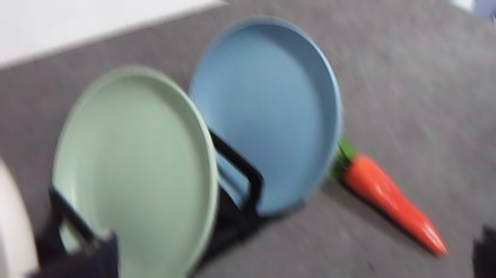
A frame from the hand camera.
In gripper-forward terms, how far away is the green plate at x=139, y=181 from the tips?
32.9 cm
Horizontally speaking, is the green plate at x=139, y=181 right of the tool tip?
No
